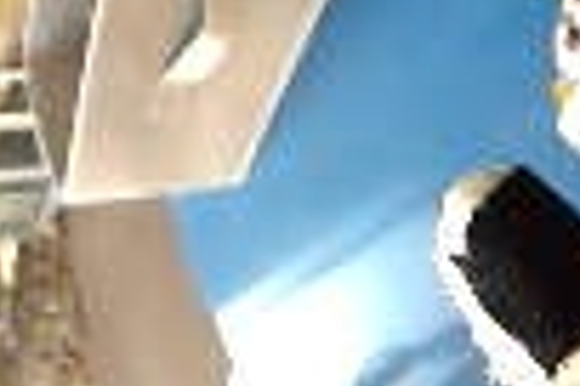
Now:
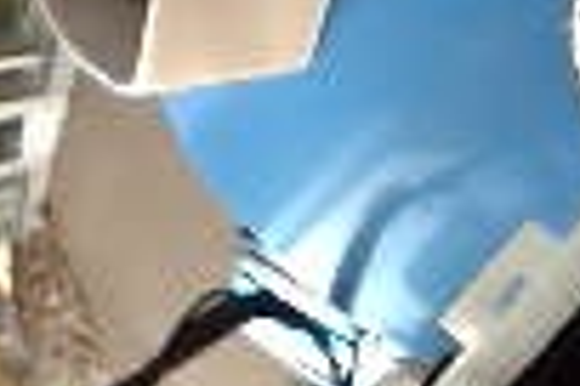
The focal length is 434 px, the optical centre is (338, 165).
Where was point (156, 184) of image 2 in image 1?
[172, 226]
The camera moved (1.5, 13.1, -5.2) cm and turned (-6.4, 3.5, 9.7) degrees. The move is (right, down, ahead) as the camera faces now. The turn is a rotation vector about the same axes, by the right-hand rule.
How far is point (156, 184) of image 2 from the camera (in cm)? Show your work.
Same point in image 1: (172, 226)
Lens distortion: too large to triangulate
Depth ~ 220.6 cm
